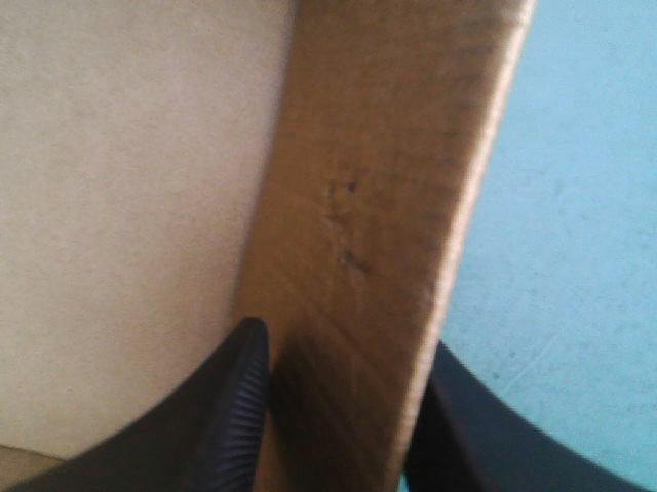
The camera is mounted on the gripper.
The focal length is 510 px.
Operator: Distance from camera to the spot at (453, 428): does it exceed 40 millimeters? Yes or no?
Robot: Yes.
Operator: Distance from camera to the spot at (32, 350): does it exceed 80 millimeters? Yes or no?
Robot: Yes.
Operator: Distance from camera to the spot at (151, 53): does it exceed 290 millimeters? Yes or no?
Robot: No.
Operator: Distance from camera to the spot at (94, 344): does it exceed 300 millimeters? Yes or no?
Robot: No.
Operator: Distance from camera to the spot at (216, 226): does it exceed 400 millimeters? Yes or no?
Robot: No.
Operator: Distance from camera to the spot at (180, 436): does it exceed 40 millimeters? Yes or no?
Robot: Yes.
